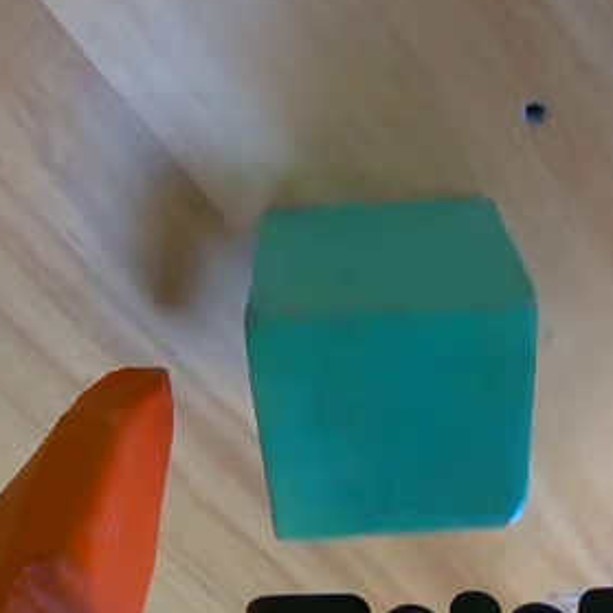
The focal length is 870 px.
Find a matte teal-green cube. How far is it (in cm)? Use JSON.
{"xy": [392, 310], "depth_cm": 11.8}
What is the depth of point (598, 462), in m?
0.183
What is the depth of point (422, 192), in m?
0.150
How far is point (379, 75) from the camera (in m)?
0.140
